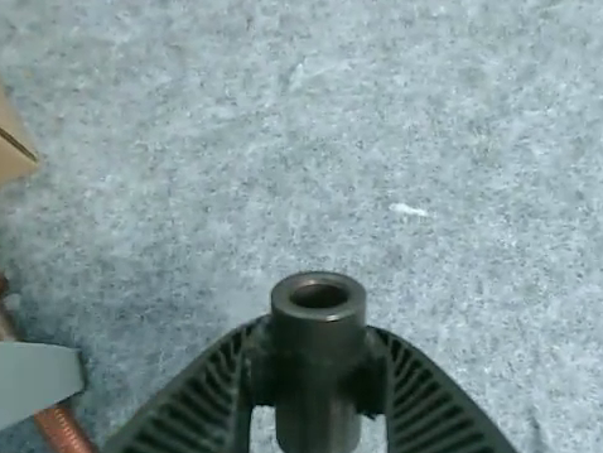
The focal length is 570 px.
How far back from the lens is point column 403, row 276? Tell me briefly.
Maybe 19.3cm.
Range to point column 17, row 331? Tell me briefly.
Roughly 18.9cm.
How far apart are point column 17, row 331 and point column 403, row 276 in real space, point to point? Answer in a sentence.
My estimate is 12.5cm.
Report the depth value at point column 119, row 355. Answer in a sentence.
I'd estimate 18.9cm.
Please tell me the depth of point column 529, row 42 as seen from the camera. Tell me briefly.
Depth: 21.5cm.
